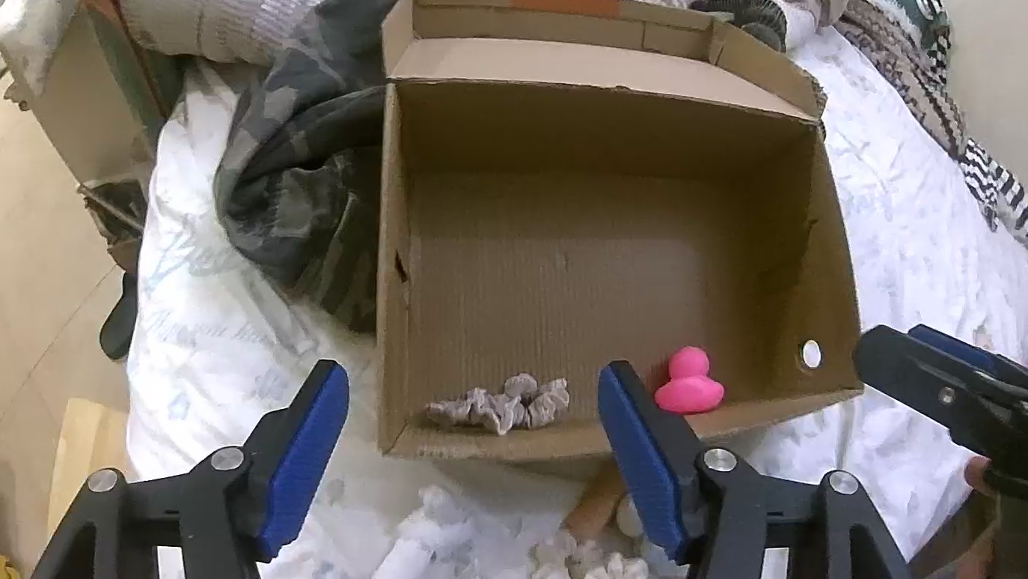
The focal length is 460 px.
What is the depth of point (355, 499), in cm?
23.6
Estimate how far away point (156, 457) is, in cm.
23.1
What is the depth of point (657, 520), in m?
0.069
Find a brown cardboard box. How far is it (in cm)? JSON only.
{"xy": [617, 214], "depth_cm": 32.8}
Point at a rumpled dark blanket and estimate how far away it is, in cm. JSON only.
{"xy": [299, 184], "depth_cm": 30.3}
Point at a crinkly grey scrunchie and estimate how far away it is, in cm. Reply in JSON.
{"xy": [501, 404], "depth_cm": 23.9}
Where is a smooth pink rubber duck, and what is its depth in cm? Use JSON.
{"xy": [688, 385], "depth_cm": 25.2}
